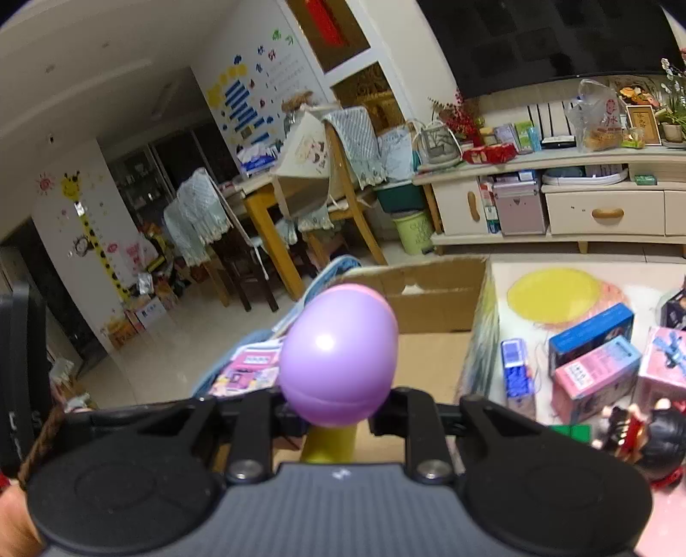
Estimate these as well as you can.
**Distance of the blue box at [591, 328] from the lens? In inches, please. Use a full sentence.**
The distance between the lens and the blue box at [591, 328] is 8.5 in.

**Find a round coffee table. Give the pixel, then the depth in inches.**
I don't see any round coffee table in this image.

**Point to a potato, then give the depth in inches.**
I can't tell, because I don't see any potato.

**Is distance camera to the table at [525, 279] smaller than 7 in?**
No.

